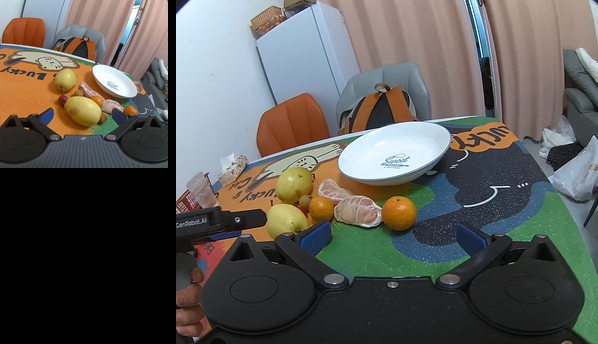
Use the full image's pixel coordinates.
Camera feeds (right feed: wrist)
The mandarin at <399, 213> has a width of 4 cm.
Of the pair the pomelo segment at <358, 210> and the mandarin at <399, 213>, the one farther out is the pomelo segment.
